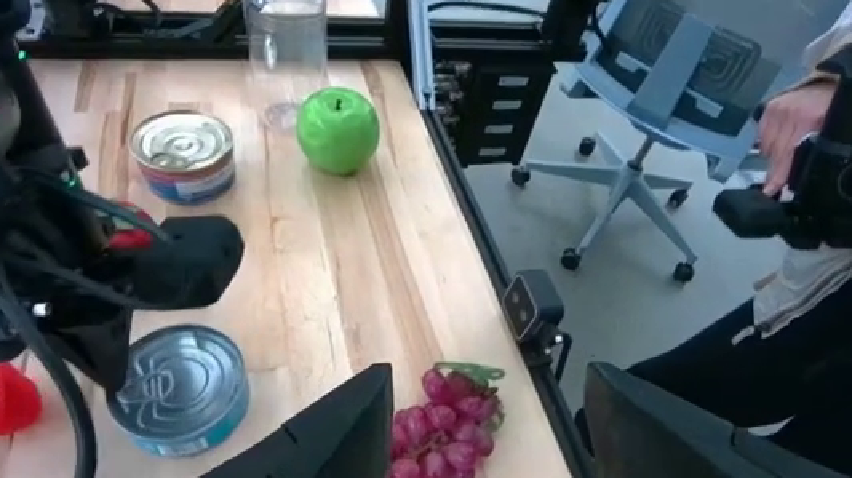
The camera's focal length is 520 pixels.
From the camera's view, which side of the green apple seen at x=336, y=125 should I push, right or left, to slide it away from the blue can seen at x=179, y=405?
left

To find the blue can seen at x=179, y=405 in a copy of this photo flipped top-to-bottom, should you look on the right or left?
left

